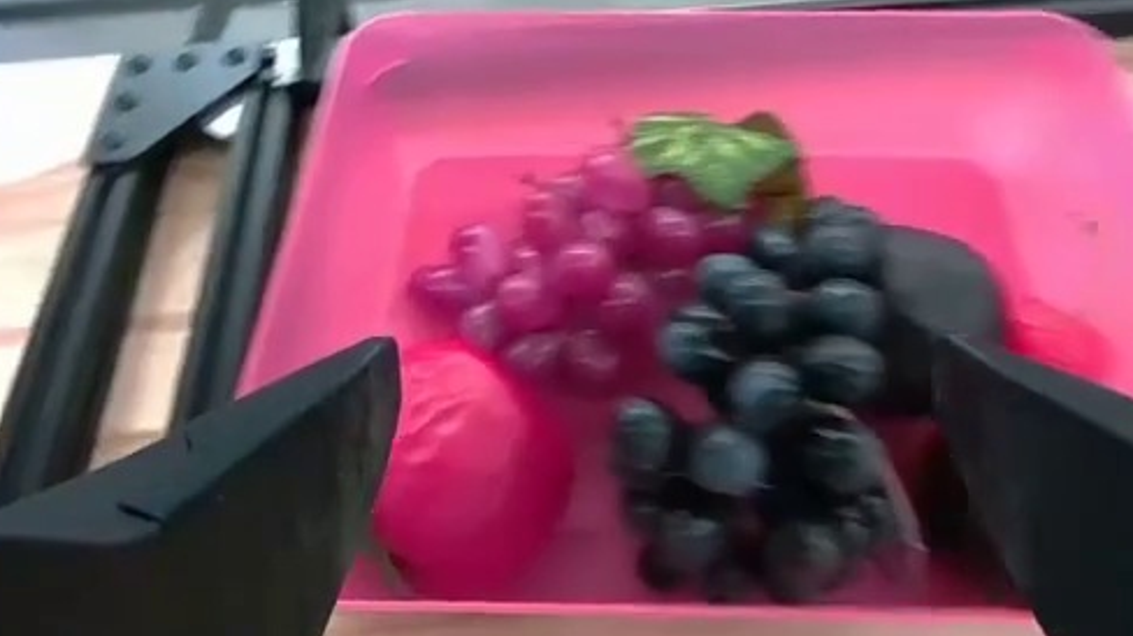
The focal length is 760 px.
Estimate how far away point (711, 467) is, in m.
0.175
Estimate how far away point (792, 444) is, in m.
0.175
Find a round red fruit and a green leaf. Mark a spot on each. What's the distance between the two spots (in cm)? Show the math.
Round red fruit: at (470, 470), depth ≈ 18.9 cm
Green leaf: at (711, 156), depth ≈ 23.8 cm
Offset across the image ≈ 10.7 cm
Depth offset = 23.8 - 18.9 = 4.9 cm
Straight-line distance = sqrt(offset across the image^2 + depth offset^2) = sqrt(10.7^2 + 4.9^2) = 11.8 cm
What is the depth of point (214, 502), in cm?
6.4
